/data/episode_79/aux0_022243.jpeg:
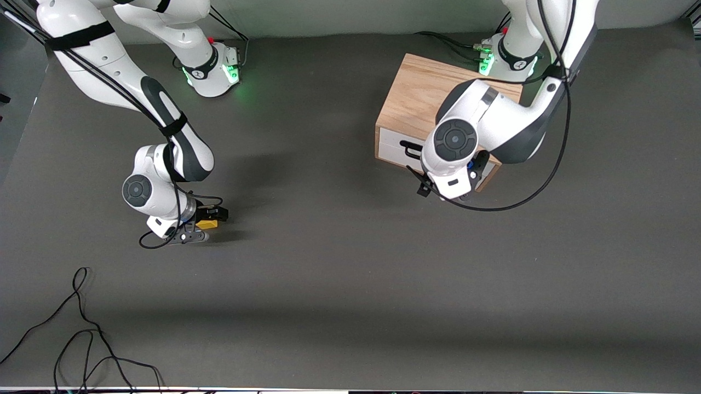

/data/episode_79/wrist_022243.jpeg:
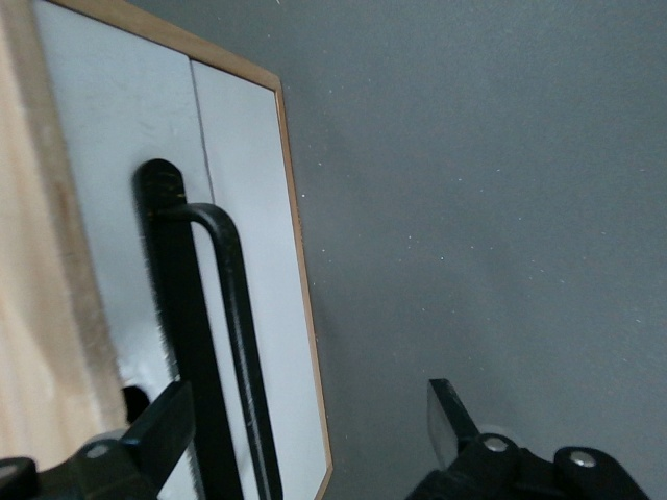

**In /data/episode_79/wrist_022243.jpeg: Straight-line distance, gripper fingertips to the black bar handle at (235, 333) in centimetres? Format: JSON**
{"value_cm": 4.7}

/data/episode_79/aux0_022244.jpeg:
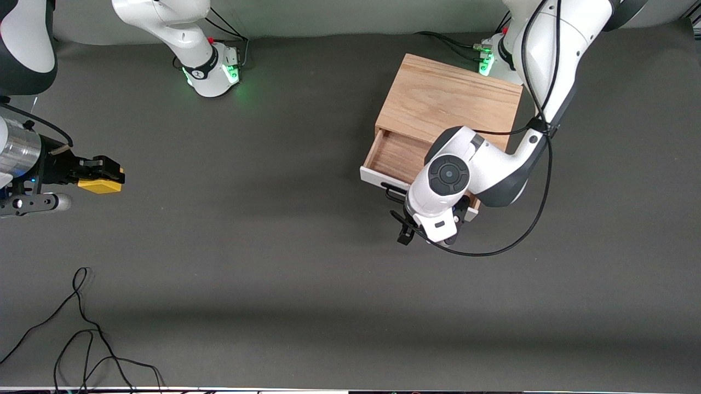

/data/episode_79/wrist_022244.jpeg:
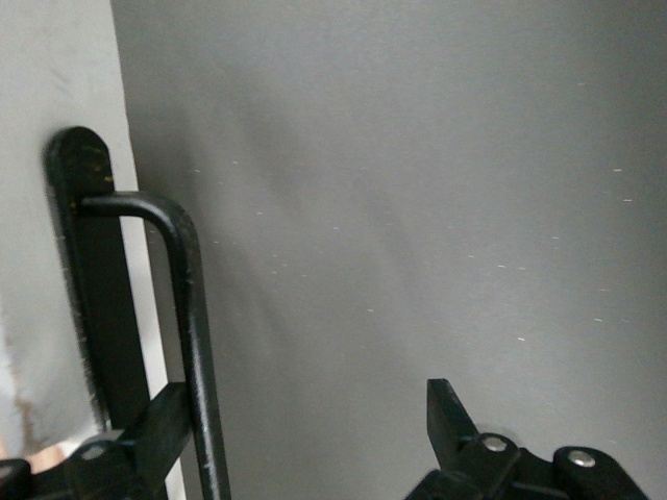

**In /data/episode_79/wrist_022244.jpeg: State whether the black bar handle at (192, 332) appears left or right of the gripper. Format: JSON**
{"value": "left"}

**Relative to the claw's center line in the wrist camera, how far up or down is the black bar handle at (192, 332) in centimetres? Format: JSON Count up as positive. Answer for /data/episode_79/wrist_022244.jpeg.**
{"up_cm": 3.8}

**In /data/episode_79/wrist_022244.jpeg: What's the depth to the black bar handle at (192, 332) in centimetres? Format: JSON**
{"value_cm": 13.7}

